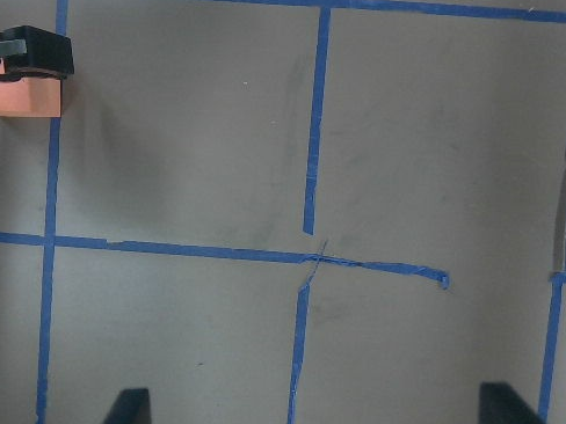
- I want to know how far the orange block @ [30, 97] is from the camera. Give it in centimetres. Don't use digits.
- Forty-five centimetres.
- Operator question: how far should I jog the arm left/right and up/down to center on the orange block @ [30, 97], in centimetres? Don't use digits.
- Left by twenty-one centimetres, up by twelve centimetres.
